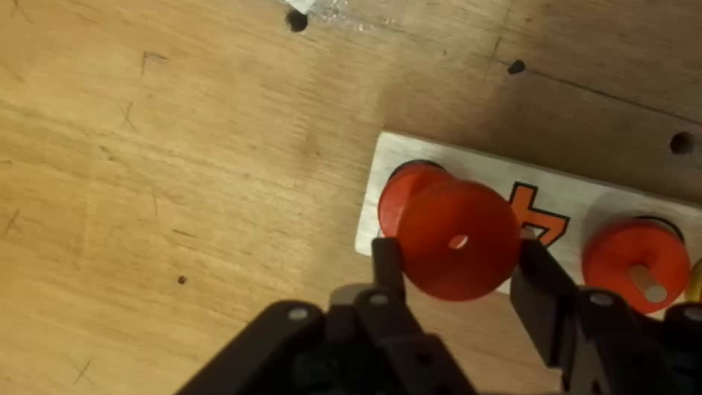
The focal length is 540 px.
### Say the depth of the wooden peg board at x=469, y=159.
The wooden peg board at x=469, y=159 sits about 22.2 centimeters away.

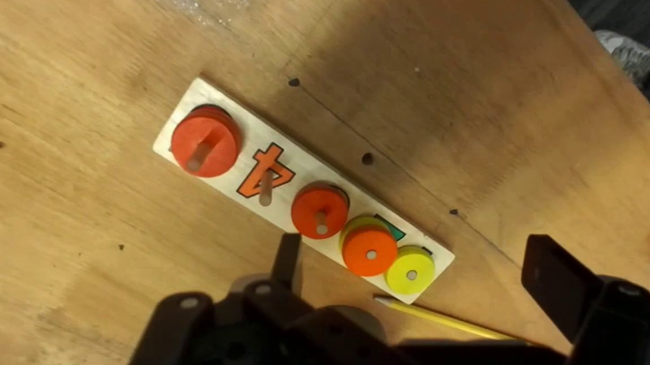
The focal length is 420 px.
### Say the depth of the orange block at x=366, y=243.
The orange block at x=366, y=243 sits about 26.7 centimeters away.

